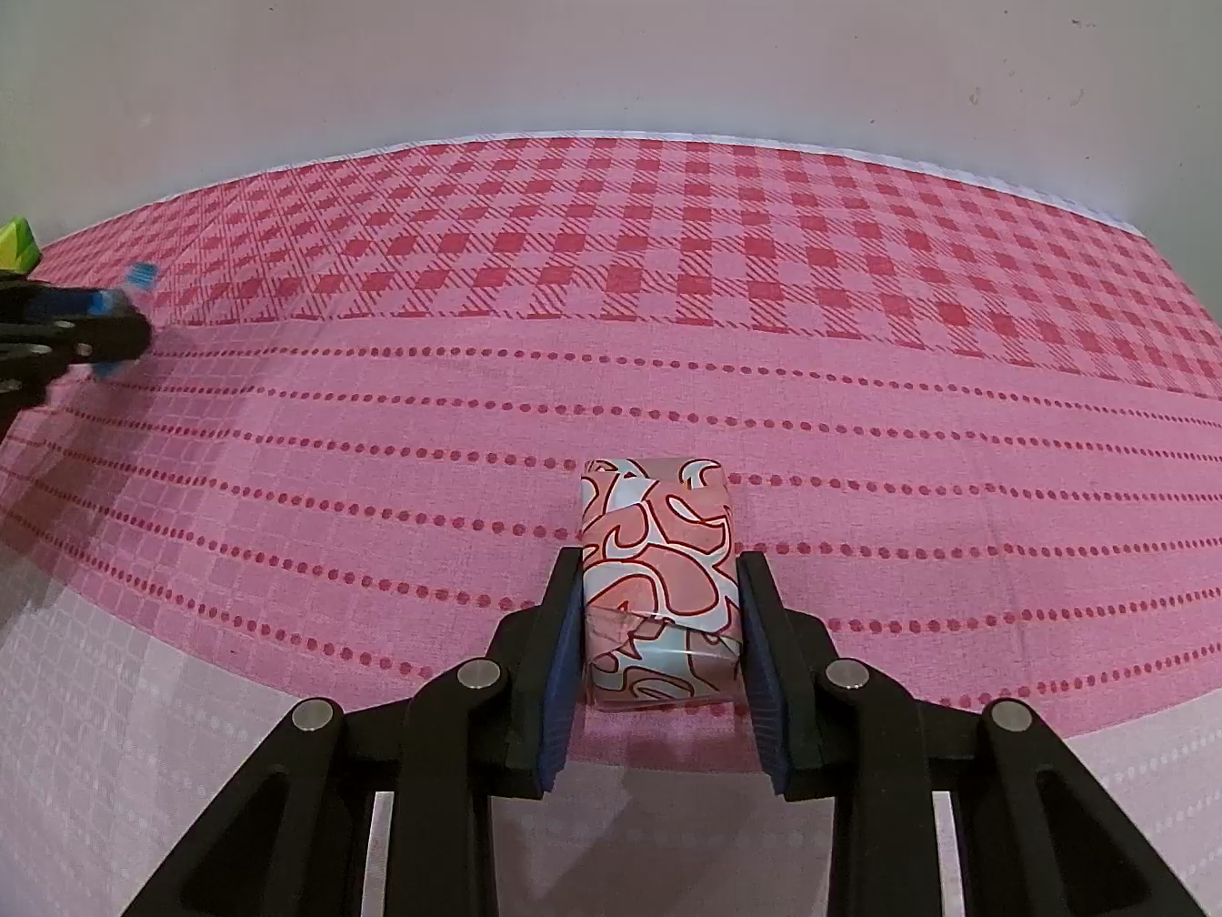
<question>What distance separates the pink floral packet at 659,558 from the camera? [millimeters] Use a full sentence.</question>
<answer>Along the camera's viewing axis, the pink floral packet at 659,558 is 107mm out.</answer>
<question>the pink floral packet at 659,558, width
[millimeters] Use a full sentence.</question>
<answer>The real-world width of the pink floral packet at 659,558 is close to 30mm.</answer>
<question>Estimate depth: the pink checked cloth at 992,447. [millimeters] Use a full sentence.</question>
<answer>The camera sees the pink checked cloth at 992,447 at a depth of 155mm.</answer>
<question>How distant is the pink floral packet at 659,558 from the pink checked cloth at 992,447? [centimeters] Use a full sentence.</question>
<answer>The pink floral packet at 659,558 lies at a distance from the pink checked cloth at 992,447 of about 11.7cm.</answer>
